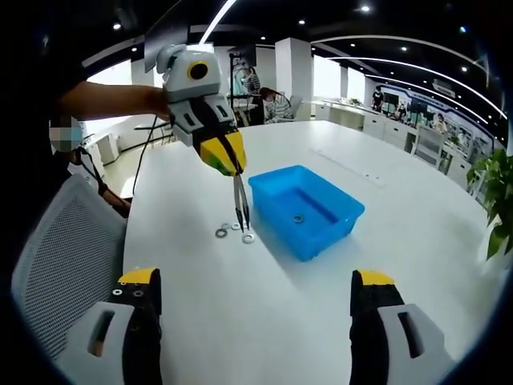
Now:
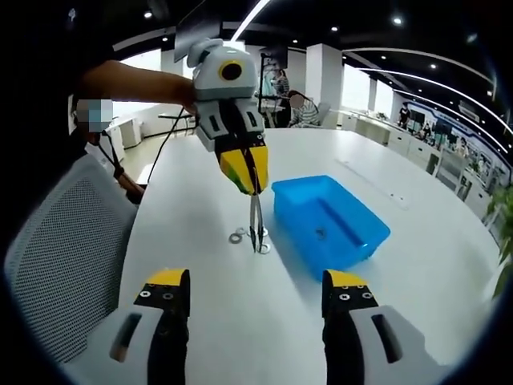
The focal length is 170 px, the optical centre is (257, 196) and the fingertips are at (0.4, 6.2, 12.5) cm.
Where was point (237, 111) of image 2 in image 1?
[207, 106]
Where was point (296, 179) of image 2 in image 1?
[271, 172]
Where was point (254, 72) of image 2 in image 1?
[218, 69]
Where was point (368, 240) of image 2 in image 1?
[343, 218]
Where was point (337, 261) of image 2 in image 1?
[317, 240]
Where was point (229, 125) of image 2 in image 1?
[203, 119]
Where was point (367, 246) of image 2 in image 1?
[343, 223]
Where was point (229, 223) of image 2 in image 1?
[212, 222]
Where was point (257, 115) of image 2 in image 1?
[227, 107]
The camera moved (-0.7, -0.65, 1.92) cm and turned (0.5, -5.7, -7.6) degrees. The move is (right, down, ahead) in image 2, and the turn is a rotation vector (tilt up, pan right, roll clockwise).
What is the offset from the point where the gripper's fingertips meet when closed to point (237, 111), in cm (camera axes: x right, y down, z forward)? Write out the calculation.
Match in image 1: (207, 106)
Lens distortion: too large to triangulate
Estimated depth ≈ 18.7 cm
Right of the camera ≈ -2.4 cm
Down from the camera ≈ -10.2 cm
Offset = (right, down, depth) - fingertips = (-2.4, -10.2, 18.7) - (0.4, 6.2, 12.5) = (-2.8, -16.4, 6.2) cm
Between the fingers? no
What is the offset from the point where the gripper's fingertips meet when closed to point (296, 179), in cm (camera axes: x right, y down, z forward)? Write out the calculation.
Match in image 1: (271, 172)
Lens distortion: small
Corrected for the turn = (271, 172) rotated by (-0.5, 5.7, 7.6) degrees = (291, 176)
Shift in x = 291 - 296 = -5 px, too small to triangulate
Estimated depth ≈ 28.5 cm
Right of the camera = (x - centre x) * depth / focal length = (296 - 257) * 28.5 / 170 = 6.5 cm
Down from the camera = (y - centre y) * depth / focal length = (179 - 196) * 28.5 / 170 = -2.9 cm
Offset = (right, down, depth) - fingertips = (6.5, -2.9, 28.5) - (0.4, 6.2, 12.5) = (6.1, -9.1, 16.0) cm
Between the fingers? no
